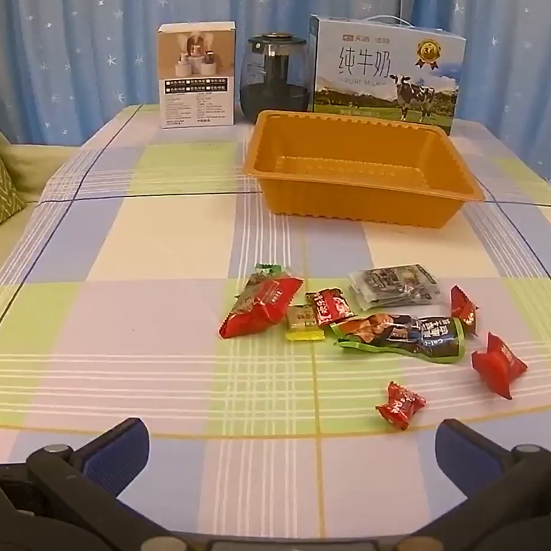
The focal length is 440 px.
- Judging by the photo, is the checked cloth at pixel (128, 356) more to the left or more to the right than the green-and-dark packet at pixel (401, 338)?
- left
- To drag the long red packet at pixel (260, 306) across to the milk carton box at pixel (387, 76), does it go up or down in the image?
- up
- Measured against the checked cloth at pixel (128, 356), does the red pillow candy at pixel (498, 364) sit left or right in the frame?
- right
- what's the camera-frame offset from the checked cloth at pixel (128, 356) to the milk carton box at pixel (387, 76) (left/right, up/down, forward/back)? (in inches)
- 11.9 inches to the right / 18.1 inches up / 13.6 inches forward
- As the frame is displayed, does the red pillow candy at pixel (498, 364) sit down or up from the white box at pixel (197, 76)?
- down
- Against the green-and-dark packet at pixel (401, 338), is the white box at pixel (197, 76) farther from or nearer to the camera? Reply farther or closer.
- farther
